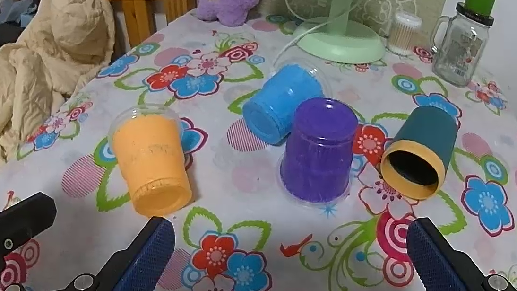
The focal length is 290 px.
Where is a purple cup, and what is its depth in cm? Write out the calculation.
Position in the image: (316, 161)
Edges: (310, 202), (326, 98)
Apparent size = √((326 − 310)² + (202 − 98)²) = 105 px
Real size ≈ 9.2 cm
Distance = focal length × real size / apparent size = 290 × 9.2 / 105 = 25.4 cm
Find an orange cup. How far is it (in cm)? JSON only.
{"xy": [143, 136], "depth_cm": 22.5}
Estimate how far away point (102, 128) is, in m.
0.313
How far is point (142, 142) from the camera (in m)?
0.222
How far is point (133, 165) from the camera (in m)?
0.215
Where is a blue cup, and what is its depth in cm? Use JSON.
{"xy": [269, 110], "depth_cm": 28.4}
